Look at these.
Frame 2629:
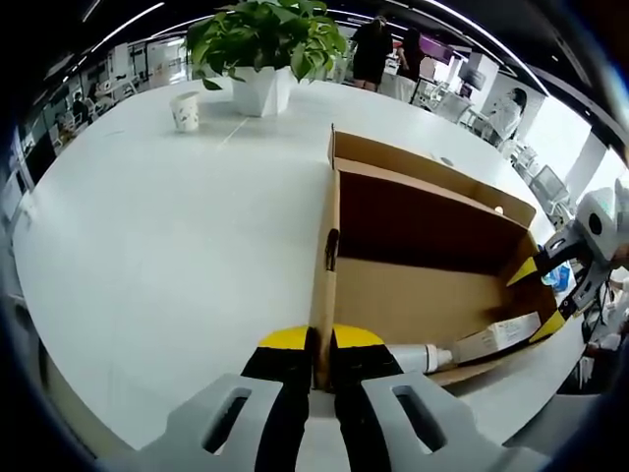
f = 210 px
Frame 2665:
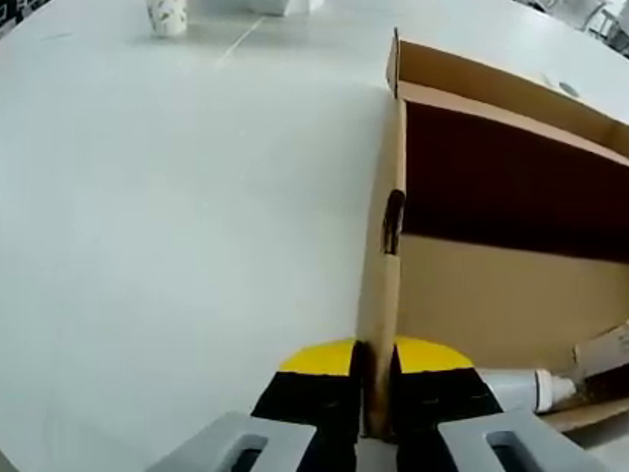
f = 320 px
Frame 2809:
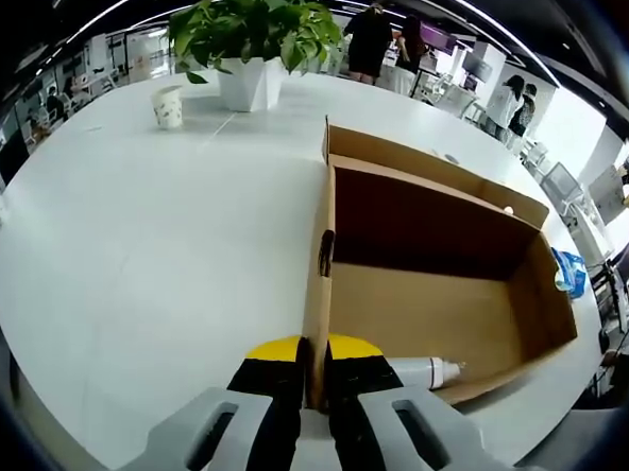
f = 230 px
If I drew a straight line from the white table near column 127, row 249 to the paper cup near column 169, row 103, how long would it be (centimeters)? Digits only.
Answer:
30.5
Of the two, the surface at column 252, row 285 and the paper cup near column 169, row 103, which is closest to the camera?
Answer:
surface at column 252, row 285
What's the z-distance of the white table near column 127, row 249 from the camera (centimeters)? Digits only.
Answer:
18.4
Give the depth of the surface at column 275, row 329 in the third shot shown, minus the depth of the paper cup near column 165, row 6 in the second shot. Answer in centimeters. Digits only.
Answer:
-15.0
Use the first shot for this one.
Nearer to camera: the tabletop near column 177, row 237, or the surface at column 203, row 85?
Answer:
tabletop near column 177, row 237
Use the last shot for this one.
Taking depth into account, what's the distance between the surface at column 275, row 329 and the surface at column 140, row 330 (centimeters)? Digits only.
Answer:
12.7
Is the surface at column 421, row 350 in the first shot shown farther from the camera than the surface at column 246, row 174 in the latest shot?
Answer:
no
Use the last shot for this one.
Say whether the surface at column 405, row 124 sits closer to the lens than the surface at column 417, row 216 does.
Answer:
no
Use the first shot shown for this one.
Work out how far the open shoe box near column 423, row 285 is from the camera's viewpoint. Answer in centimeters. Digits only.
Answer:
20.8
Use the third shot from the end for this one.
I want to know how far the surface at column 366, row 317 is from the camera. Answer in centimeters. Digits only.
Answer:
17.4
